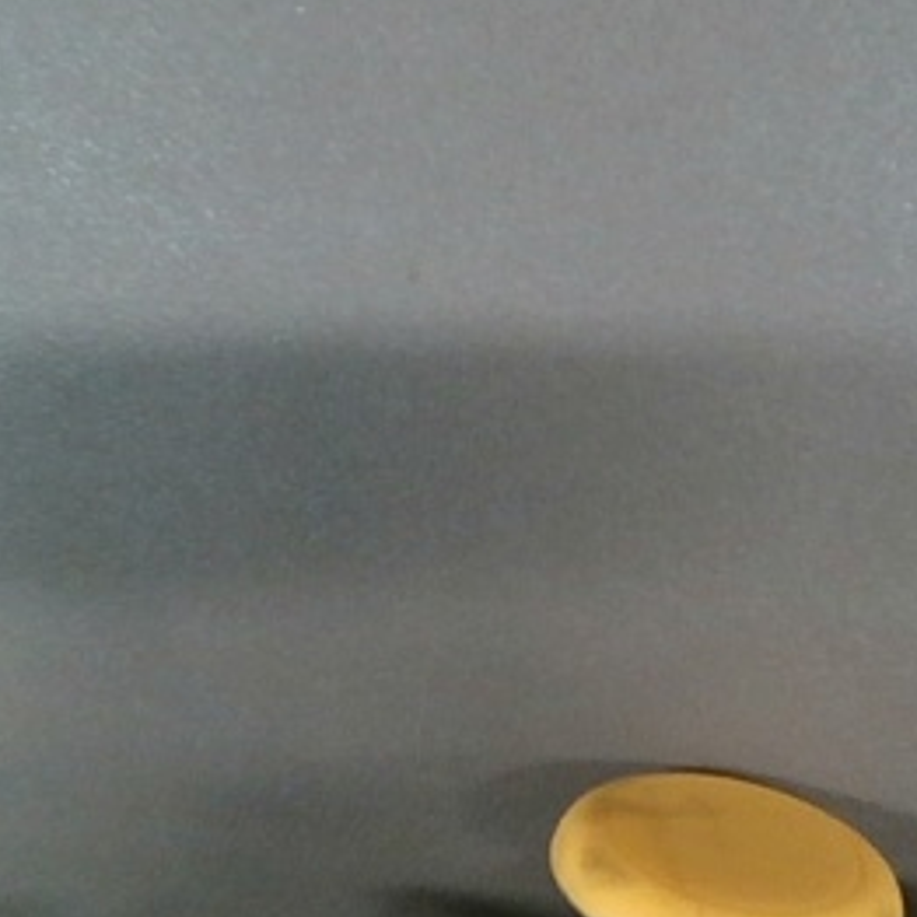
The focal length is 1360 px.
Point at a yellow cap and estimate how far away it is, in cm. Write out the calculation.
Location: (722, 883)
Edges: (565, 890), (897, 890)
Apparent size = 897 − 565 = 332 px
Physical size ≈ 3.6 cm
Depth = focal length × physical size ÷ apparent size = 1360 × 3.6 ÷ 332 = 14.7 cm
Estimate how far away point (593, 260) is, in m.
0.160
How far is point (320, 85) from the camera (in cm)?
16.1
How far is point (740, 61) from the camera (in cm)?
15.5
